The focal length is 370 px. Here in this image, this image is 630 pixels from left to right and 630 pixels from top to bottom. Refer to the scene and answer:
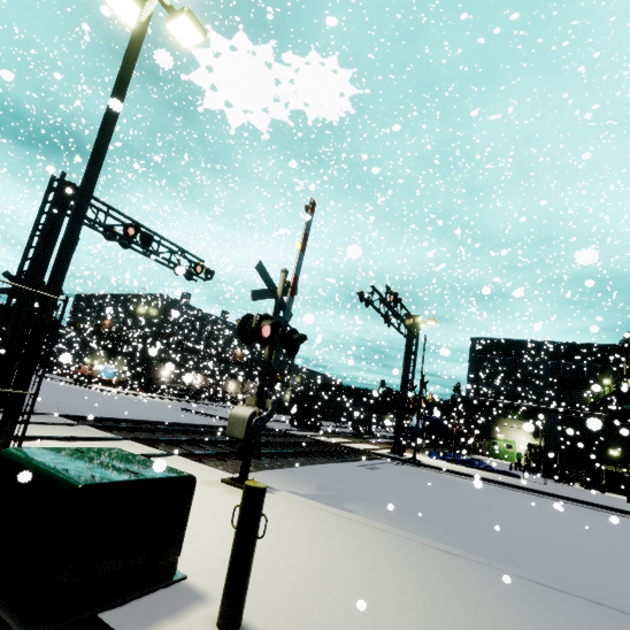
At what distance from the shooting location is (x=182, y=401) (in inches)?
1789

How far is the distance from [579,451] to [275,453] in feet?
88.9

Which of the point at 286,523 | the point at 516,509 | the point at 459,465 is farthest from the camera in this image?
the point at 459,465

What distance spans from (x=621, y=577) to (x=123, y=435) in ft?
45.9

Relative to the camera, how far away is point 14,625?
2.49 m

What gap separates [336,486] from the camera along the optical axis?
36.5ft

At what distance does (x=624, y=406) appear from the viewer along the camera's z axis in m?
32.0

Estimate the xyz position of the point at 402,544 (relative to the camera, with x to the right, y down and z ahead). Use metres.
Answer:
(1.46, 3.88, 6.07)

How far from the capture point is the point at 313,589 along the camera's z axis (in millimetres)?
3935

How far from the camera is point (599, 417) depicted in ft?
132

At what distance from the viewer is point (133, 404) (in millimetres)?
28548

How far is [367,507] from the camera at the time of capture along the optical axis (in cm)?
927

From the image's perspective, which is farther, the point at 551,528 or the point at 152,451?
the point at 551,528

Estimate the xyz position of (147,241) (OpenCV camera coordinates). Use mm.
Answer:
(-7797, -3303, 16949)

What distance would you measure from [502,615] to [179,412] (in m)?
28.4

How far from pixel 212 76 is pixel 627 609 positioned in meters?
7.65

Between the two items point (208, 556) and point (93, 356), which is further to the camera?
point (93, 356)

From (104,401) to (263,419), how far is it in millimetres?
22857

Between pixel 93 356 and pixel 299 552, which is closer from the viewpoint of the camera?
pixel 299 552

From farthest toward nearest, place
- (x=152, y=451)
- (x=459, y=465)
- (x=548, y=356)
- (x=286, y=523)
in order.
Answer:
(x=548, y=356), (x=459, y=465), (x=152, y=451), (x=286, y=523)

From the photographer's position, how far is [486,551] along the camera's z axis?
749 centimetres

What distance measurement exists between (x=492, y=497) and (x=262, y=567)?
14.0 m

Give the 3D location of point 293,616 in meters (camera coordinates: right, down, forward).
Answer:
(-0.21, 2.84, 3.33)
